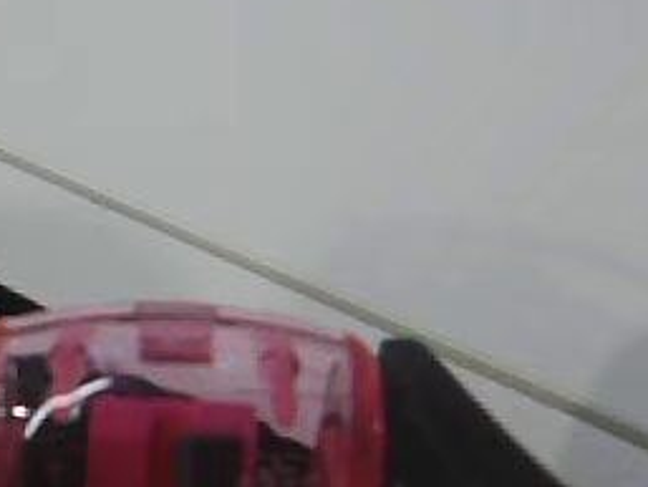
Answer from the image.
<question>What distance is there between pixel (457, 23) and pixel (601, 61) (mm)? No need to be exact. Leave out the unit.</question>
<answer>43</answer>
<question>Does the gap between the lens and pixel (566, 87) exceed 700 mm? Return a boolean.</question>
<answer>false</answer>
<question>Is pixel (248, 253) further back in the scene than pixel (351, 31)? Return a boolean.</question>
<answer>false</answer>
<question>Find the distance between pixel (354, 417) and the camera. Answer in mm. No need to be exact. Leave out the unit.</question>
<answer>108</answer>
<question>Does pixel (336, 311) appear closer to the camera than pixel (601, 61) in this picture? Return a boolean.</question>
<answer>true</answer>
